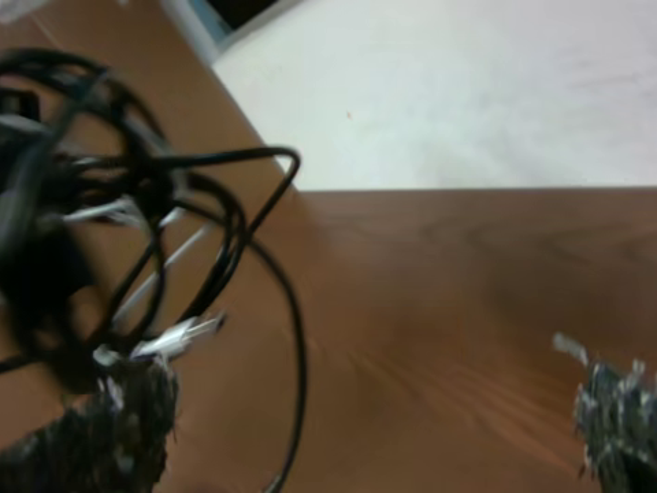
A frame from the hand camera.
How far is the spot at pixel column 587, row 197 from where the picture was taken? approx. 53.6 cm
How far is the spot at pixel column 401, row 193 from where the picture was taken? approx. 82.2 cm
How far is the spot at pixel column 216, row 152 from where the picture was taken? approx. 99.4 cm
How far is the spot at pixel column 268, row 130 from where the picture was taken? approx. 102.2 cm
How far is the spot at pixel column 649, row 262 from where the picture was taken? approx. 41.6 cm
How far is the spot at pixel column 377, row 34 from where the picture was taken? approx. 62.2 cm
